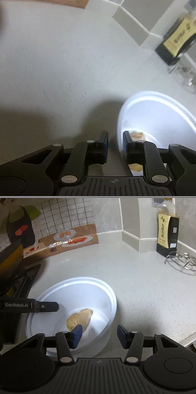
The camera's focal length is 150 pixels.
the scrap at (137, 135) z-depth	19 centimeters
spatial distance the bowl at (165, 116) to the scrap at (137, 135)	5 centimeters
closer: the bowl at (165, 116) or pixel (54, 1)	the bowl at (165, 116)
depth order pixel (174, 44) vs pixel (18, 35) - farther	pixel (174, 44)
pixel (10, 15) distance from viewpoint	27 centimeters
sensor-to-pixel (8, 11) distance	28 centimeters
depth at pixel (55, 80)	22 centimeters
